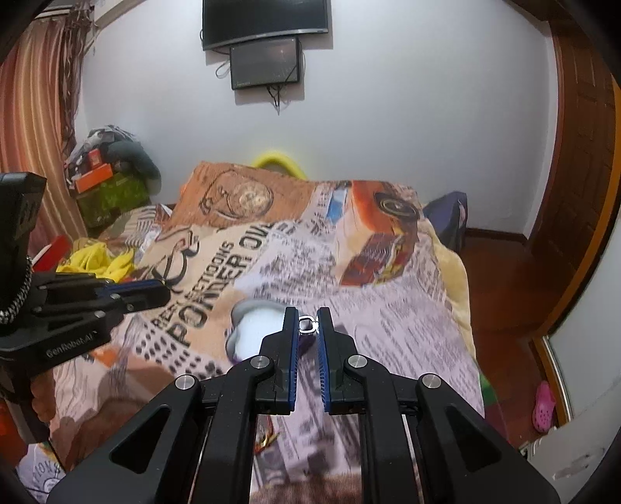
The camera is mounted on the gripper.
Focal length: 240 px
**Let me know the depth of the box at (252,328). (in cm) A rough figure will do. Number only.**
27

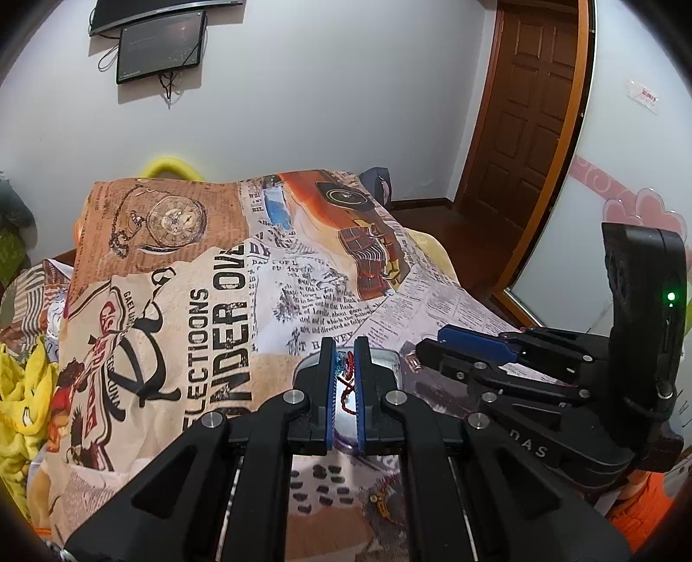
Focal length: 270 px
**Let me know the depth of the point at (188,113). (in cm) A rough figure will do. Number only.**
88

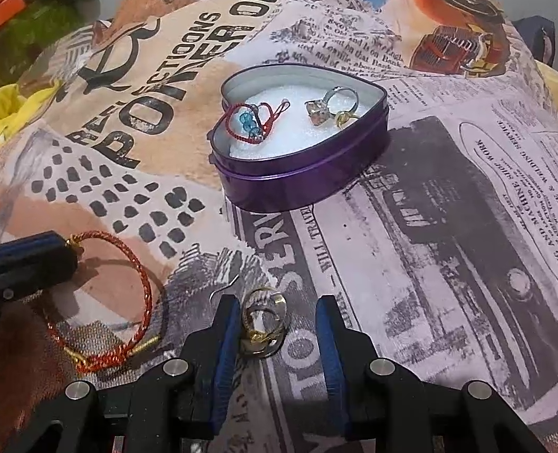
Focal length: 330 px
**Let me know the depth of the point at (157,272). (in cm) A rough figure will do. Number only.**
15

